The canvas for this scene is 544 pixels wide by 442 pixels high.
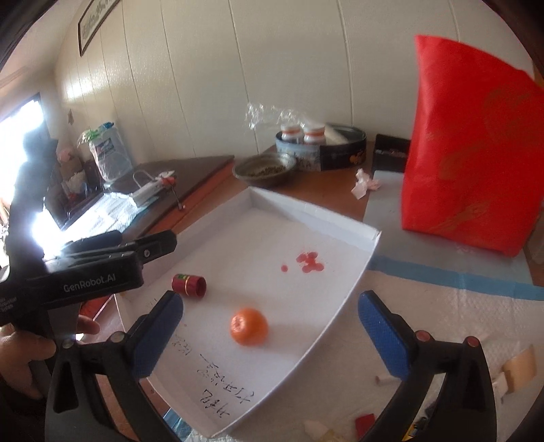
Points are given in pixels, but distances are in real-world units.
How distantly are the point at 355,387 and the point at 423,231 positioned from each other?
0.813 ft

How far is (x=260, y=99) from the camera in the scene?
686 millimetres

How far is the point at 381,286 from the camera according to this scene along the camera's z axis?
232 mm

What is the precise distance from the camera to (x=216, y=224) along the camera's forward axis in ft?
1.174

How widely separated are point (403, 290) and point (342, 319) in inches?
3.58

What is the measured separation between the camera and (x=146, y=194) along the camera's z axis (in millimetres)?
688

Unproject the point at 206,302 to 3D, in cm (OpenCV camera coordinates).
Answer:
(-8.3, 9.5, 25.5)

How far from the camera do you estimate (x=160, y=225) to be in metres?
0.579

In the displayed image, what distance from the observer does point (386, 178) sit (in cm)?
40.1

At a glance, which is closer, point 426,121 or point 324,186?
point 426,121

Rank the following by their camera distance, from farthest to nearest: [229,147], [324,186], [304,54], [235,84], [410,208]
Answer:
[229,147], [235,84], [304,54], [324,186], [410,208]

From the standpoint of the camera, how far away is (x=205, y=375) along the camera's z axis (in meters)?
0.178

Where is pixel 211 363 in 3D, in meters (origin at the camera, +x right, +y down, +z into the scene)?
(-0.064, 0.146, 0.190)

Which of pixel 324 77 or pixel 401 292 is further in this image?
pixel 324 77

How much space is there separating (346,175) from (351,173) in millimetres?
18

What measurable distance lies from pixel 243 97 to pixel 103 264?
2.697 ft

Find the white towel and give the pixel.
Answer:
[459,323]

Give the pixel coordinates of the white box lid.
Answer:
[360, 272]

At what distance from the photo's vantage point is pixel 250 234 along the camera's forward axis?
348 millimetres
